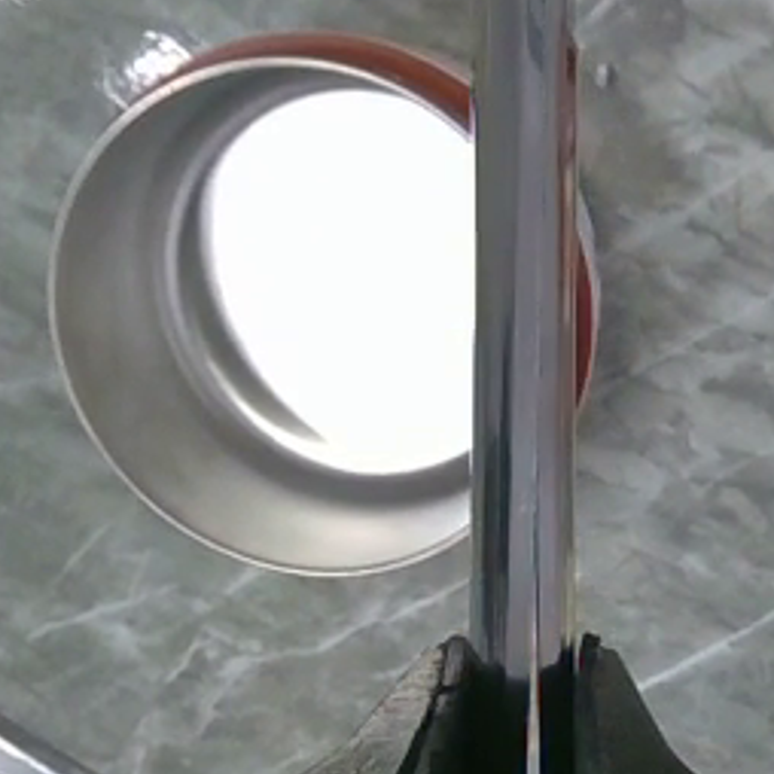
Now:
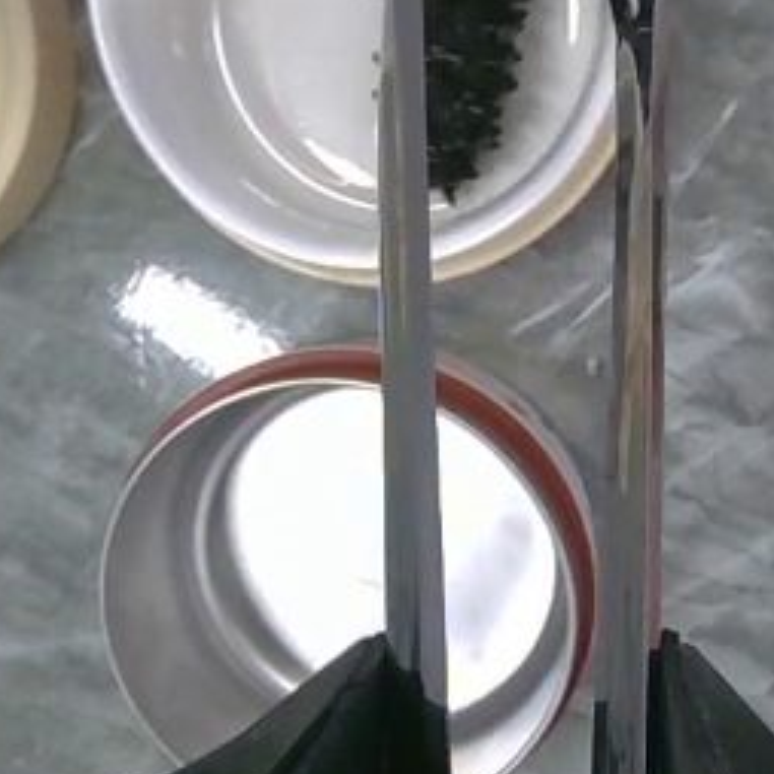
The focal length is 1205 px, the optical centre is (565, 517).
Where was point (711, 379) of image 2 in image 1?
[735, 93]
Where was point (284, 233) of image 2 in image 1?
out of view
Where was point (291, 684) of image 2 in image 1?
[273, 428]
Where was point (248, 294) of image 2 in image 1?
out of view
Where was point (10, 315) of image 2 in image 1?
out of view
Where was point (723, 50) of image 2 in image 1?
out of view
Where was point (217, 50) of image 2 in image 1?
out of view
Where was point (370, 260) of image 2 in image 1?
out of view
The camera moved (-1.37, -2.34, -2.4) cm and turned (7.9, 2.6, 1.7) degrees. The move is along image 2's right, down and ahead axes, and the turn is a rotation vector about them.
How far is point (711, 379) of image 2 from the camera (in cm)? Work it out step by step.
Match in image 1: (735, 93)
Lens distortion: small
Without the rotation = (735, 93) rotated by (-7.9, -2.6, -1.7) degrees = (664, 270)
Disparity in y = 270 - 379 = -109 px
Pixels from centre = 270 - 517 = -247 px
Depth = (focal length * move down - pixels from centre * move ahead) / disparity = (1205 * (-2.34) - (-247) * (-2.4)) / (-109) = (-2819.7 - 592.8) / (-109) = -3412.5 / (-109) = 31.3 cm
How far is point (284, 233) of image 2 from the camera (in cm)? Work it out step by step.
Match in image 1: out of view, so can't triangulate
Depth by eye: about 25.2 cm
